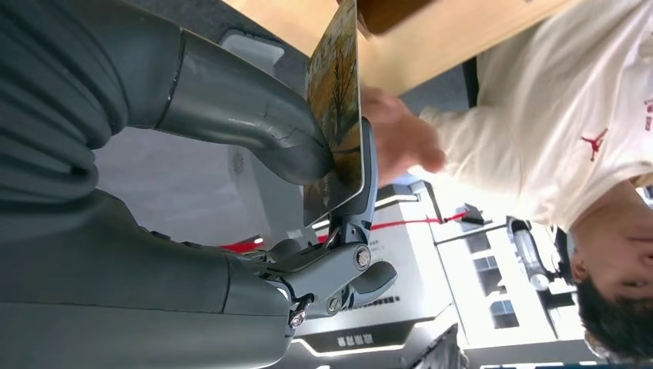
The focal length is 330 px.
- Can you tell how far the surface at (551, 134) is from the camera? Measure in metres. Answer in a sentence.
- The picture puts the surface at (551, 134) at a depth of 0.559 m.
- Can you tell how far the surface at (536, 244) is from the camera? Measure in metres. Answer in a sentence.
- The picture puts the surface at (536, 244) at a depth of 1.501 m.
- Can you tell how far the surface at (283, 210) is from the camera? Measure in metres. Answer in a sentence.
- The picture puts the surface at (283, 210) at a depth of 1.201 m.
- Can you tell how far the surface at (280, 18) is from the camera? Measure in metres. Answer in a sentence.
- The picture puts the surface at (280, 18) at a depth of 0.304 m.
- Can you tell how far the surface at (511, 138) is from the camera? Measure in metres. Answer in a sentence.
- The picture puts the surface at (511, 138) at a depth of 0.591 m.
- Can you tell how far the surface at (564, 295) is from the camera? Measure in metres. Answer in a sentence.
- The picture puts the surface at (564, 295) at a depth of 3.840 m.
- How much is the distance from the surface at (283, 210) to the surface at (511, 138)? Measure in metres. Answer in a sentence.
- Taking depth into account, the surface at (283, 210) and the surface at (511, 138) are 0.797 m apart.
